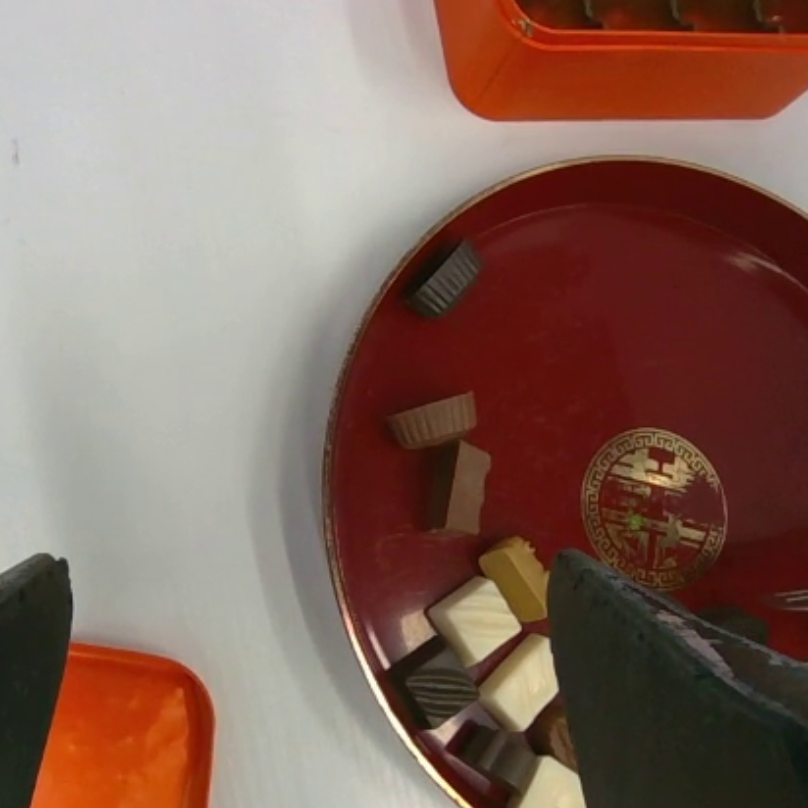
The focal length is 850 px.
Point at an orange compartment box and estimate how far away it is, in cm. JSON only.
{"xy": [532, 71], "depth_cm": 34.9}
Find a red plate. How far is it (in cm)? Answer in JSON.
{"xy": [675, 336], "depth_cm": 37.9}
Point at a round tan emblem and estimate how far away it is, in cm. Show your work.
Position in the image: (654, 499)
Opposite edges: (589, 465), (720, 547)
Span in the image = √((720 − 589)² + (547 − 465)²) = 155 px
True span ≈ 6.9 cm
Depth = focal length × true span / span in the image = 850 × 6.9 / 155 = 37.8 cm
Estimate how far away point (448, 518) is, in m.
0.32
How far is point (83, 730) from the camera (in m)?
0.30
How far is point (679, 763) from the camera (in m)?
0.09
